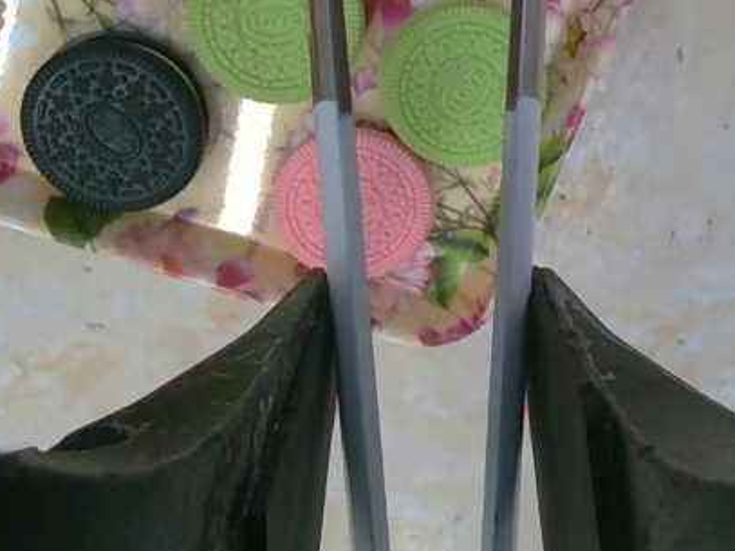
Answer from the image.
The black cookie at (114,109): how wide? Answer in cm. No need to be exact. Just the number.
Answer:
5
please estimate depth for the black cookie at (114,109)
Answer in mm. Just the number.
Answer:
198
